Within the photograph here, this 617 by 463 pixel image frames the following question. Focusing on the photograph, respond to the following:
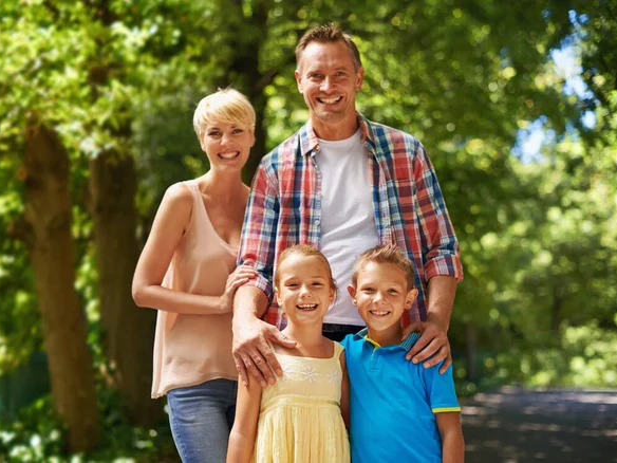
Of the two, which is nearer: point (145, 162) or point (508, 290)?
point (145, 162)

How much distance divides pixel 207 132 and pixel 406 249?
0.87m

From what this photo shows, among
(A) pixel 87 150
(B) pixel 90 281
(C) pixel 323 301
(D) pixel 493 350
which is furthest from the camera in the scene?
(D) pixel 493 350

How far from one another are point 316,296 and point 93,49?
7218 millimetres

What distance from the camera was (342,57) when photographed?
129 inches

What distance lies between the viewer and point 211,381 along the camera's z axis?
130 inches

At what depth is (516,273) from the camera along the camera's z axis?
75.2 ft

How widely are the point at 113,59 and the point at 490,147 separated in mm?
6924

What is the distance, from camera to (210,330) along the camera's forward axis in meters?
3.37

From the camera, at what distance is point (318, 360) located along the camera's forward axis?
2.96 m

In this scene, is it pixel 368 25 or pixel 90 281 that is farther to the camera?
pixel 90 281

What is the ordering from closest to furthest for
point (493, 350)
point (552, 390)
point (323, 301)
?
point (323, 301) < point (552, 390) < point (493, 350)

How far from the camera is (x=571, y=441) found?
412 inches

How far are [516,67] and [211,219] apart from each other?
6817 mm

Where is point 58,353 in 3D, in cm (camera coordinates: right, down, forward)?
(-304, 148, 1120)

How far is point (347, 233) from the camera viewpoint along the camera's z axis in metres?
3.26

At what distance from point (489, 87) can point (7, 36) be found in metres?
5.95

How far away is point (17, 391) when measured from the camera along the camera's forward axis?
561 inches

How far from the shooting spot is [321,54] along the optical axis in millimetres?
3266

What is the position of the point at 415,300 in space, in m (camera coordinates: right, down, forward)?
(0.38, 0.24, 3.23)

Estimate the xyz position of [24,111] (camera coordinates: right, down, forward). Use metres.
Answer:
(-2.93, -1.24, 9.50)

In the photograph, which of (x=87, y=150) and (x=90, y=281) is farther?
(x=90, y=281)

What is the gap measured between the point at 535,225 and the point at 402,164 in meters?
19.7
